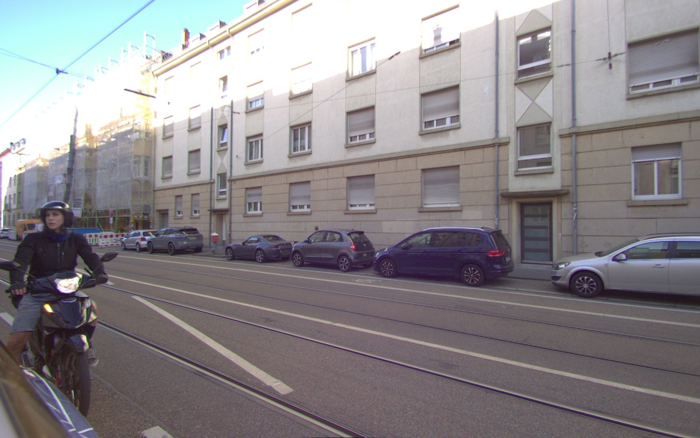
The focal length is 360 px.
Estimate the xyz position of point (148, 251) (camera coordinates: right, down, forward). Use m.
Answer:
(-12.40, 2.06, 23.00)

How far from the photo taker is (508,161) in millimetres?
13520

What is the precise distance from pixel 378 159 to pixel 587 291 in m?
10.2

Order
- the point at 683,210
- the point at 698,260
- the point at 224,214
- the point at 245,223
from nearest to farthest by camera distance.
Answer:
the point at 698,260
the point at 683,210
the point at 245,223
the point at 224,214

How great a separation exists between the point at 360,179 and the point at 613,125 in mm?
10120

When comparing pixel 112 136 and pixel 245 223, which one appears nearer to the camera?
pixel 245 223

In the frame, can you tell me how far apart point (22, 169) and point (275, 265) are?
6777 cm

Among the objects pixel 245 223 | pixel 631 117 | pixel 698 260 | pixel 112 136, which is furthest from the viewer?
pixel 112 136

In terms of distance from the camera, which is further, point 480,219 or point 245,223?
point 245,223

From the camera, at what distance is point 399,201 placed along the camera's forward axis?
53.5 ft

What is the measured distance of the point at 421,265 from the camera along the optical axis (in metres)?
11.2

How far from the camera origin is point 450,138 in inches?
586

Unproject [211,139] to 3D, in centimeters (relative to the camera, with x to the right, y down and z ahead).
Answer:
(-946, -538, 2588)

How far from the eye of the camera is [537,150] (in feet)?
53.0

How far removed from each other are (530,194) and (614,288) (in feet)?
16.5

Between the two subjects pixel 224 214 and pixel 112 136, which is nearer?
pixel 224 214

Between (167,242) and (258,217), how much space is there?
5.49 metres

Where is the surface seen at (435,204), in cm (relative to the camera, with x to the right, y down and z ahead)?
(386, -55, 1552)

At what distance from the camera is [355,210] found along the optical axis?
1809 centimetres

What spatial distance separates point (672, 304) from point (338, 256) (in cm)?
931

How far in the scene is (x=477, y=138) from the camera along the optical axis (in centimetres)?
1423

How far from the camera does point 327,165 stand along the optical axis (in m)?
18.9

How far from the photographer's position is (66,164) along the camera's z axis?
40544 millimetres
